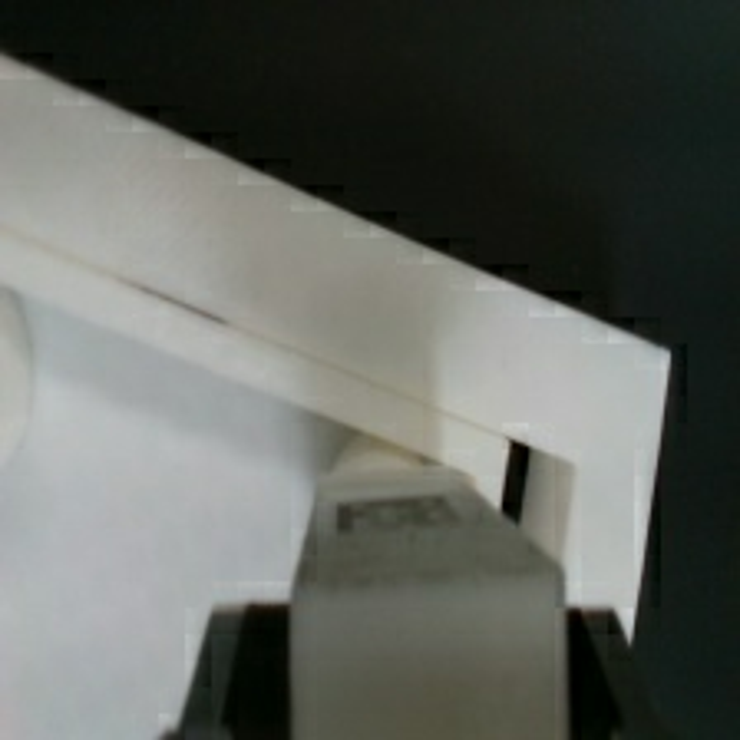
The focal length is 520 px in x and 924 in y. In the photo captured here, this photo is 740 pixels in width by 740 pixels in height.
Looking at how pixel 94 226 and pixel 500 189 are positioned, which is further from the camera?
pixel 500 189

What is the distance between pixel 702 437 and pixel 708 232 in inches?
1.31

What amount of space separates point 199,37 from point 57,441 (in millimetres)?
72

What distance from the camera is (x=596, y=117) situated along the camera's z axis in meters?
0.146

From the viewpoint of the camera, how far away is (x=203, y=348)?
0.117 metres

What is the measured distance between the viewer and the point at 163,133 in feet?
0.374

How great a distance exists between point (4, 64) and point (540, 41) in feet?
0.429

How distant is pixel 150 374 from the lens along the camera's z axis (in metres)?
0.142

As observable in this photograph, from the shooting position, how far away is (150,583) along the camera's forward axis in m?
0.145

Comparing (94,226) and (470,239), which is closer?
(94,226)

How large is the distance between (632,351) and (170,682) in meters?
0.131

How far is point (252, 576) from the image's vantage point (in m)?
0.146

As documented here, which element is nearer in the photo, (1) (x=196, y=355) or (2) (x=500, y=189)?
(1) (x=196, y=355)

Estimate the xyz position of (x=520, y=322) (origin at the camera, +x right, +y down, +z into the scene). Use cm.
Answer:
(3.4, -0.5, 12.1)

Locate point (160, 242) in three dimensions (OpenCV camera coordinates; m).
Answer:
(-0.047, -0.015, 0.116)

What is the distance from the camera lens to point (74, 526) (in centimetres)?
14.3

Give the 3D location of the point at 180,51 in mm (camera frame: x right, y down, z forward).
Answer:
(-52, -47, 139)

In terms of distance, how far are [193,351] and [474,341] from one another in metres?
0.064

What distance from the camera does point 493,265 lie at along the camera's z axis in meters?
0.147

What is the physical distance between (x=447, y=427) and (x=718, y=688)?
10.5cm

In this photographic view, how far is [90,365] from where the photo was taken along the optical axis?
0.463 feet
